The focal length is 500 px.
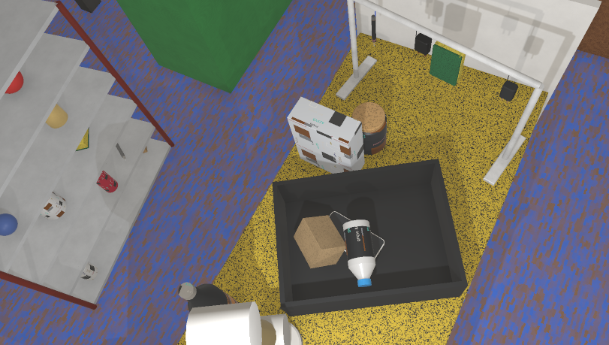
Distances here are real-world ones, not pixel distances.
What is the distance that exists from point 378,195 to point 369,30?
0.52 metres

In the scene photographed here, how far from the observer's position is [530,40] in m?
1.22

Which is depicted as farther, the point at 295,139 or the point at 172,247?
the point at 172,247

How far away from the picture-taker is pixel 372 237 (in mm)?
1228

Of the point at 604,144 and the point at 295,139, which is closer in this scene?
the point at 295,139

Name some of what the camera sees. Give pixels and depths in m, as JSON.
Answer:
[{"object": "plug", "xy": [423, 43], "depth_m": 1.110}, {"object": "bottle", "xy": [360, 250], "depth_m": 1.106}, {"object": "charger", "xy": [508, 91], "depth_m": 1.033}, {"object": "box", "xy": [319, 241], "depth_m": 1.136}]

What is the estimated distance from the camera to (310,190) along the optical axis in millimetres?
1249

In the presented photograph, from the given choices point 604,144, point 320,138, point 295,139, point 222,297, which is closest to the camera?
point 222,297

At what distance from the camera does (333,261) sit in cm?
118.6

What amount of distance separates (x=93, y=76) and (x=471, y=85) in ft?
4.09

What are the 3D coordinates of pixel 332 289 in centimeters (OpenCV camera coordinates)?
(6.7, 28.1, 119.7)

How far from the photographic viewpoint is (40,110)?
148.1cm

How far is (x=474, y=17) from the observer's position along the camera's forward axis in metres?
1.24

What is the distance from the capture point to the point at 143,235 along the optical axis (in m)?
2.02

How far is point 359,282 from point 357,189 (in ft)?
0.86

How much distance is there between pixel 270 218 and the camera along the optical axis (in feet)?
4.27

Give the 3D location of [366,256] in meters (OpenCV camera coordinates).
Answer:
(0.136, 0.186, 1.102)

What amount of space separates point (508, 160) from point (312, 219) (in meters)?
0.52
